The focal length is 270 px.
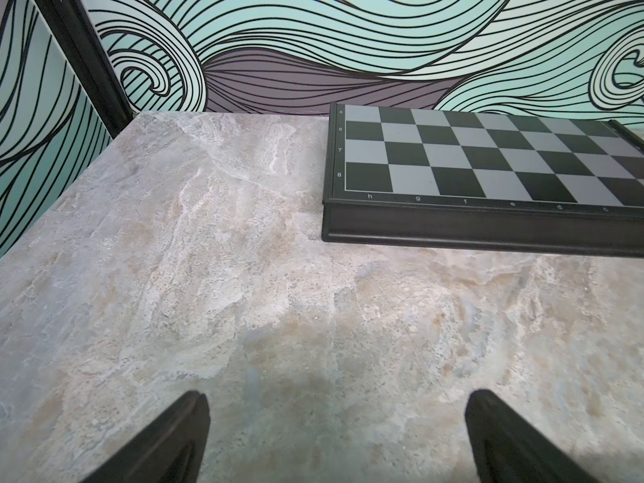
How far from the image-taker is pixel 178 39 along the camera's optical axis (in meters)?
0.358

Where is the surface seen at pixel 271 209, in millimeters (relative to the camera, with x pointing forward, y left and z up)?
(264, 48, 28)

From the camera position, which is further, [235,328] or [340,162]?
[340,162]

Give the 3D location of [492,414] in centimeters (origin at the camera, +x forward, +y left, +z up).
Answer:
(7.6, -5.0, -4.8)

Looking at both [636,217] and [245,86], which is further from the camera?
[245,86]

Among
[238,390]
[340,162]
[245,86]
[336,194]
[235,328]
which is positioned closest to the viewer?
[238,390]

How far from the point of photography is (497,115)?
1.058ft

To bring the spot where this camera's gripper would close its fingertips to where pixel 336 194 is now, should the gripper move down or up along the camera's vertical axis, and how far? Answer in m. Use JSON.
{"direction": "up", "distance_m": 0.087}

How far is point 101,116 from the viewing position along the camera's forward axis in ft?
1.305

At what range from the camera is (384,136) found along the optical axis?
0.279 m

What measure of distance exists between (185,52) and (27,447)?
0.396 meters

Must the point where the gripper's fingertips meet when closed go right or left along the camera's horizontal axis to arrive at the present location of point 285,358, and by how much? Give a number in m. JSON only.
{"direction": "left", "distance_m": 0.029}

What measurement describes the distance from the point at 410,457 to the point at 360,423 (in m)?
0.030

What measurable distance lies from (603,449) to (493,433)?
138mm

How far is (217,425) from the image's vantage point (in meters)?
0.153

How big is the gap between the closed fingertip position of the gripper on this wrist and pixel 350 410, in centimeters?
7.4

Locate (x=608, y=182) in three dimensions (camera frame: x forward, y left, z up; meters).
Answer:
(0.232, -0.262, 0.050)

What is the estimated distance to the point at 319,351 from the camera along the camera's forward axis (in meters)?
0.178

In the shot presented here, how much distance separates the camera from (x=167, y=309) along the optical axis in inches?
7.84

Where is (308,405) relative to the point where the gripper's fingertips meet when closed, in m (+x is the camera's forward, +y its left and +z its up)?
(0.064, 0.014, -0.038)

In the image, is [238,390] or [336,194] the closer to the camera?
[238,390]

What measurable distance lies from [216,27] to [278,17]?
0.079 meters

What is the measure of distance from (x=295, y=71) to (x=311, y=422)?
385 millimetres

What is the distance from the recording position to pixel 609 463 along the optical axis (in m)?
0.135

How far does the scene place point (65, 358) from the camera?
7.05 inches

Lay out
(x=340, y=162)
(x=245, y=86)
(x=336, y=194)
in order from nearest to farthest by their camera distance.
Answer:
(x=336, y=194)
(x=340, y=162)
(x=245, y=86)

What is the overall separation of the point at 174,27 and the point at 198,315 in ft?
1.142
